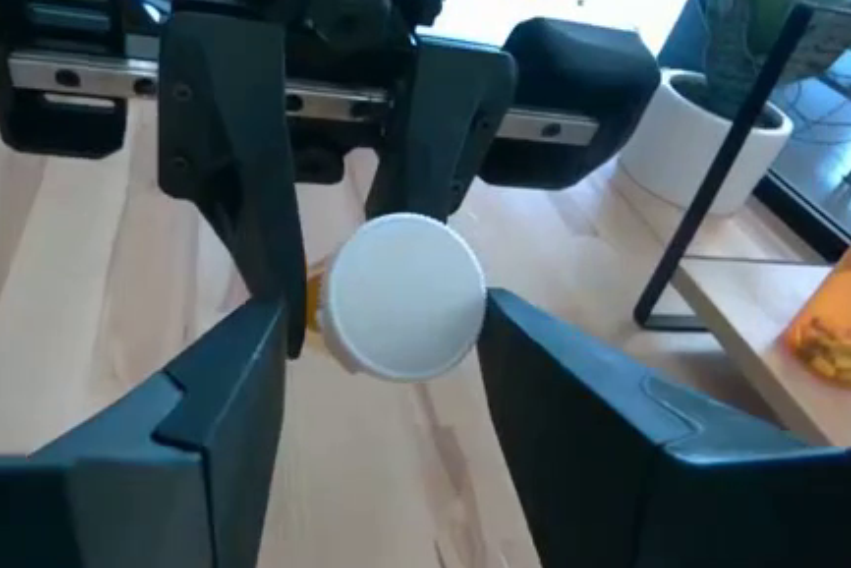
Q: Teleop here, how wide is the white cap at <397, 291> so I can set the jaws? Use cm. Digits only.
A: 2.7
